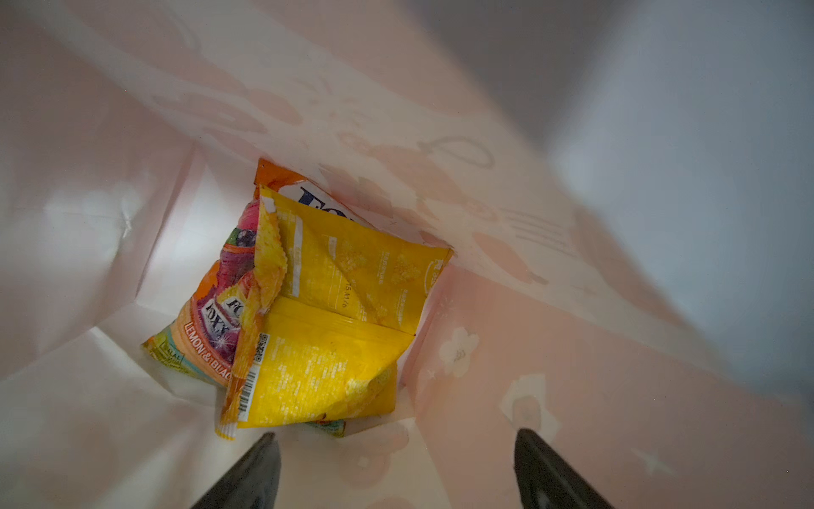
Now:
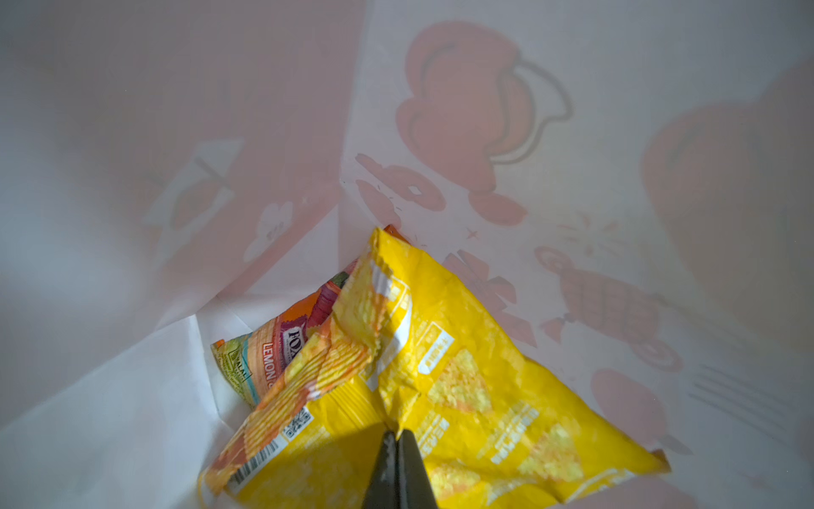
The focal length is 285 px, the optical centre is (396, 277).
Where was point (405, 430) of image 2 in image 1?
moved
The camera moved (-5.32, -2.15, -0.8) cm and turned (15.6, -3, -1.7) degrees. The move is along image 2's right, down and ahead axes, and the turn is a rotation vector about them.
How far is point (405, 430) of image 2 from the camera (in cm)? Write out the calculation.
Same point in image 1: it moved, so can't triangulate
Depth ≈ 9.2 cm
